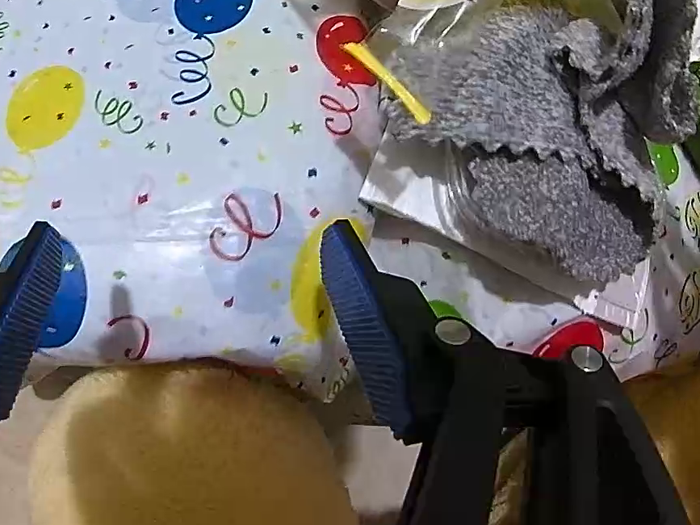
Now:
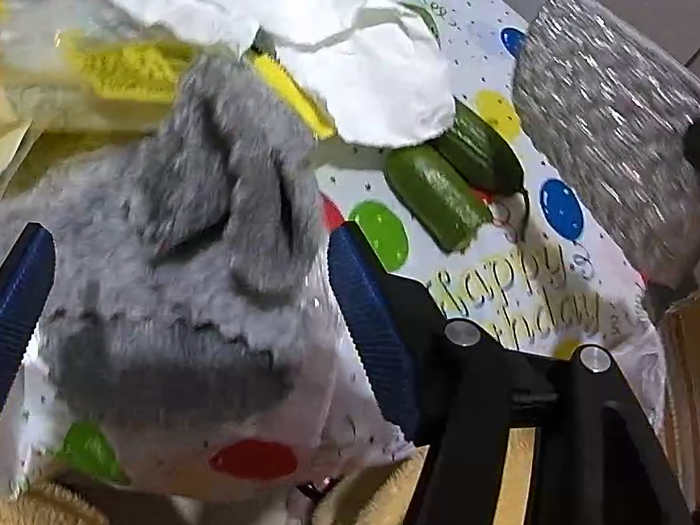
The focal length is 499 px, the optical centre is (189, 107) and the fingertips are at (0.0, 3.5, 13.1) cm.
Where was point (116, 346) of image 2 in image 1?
[545, 185]
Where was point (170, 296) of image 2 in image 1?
[592, 139]
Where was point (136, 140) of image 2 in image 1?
[540, 5]
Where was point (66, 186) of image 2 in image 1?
[500, 31]
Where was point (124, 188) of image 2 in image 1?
[556, 37]
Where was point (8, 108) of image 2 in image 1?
out of view
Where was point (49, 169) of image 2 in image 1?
[480, 15]
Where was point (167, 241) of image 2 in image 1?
[615, 80]
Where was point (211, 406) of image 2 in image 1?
[597, 260]
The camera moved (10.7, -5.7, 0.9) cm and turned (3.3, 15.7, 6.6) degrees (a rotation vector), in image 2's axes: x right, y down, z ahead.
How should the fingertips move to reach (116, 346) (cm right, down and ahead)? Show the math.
Match in image 1: (545, 185)
Lens distortion: too large to triangulate
Estimated depth ≈ 15.3 cm
Right of the camera ≈ -2.4 cm
Down from the camera ≈ 8.0 cm
From the fingertips = (right, down, depth) − fingertips = (-2.4, 8.0, 15.3) − (0.0, 3.5, 13.1) = (-2.4, 4.5, 2.2) cm
Between the fingers? no
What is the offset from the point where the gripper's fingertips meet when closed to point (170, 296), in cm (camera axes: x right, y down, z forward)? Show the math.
Match in image 1: (592, 139)
Lens distortion: too large to triangulate
Estimated depth ≈ 15.6 cm
Right of the camera ≈ -0.6 cm
Down from the camera ≈ 6.2 cm
From the fingertips = (right, down, depth) − fingertips = (-0.6, 6.2, 15.6) − (0.0, 3.5, 13.1) = (-0.6, 2.7, 2.5) cm
Between the fingers? no
